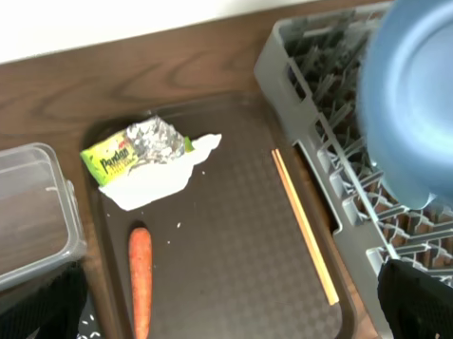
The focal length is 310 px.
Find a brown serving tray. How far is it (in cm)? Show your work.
Position in the image: (237, 290)
Edge pixels: (102, 255), (313, 209)
Size in the image = √((313 − 102)² + (255 − 209)²) = 216 px
True size ≈ 30.3 cm
Distance = focal length × true size ÷ size in the image = 310 × 30.3 ÷ 216 = 43.5 cm
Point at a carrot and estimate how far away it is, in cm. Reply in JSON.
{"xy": [141, 247], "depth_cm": 38.4}
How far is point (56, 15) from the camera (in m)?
0.438
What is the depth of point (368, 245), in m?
0.404
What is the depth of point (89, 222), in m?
0.408
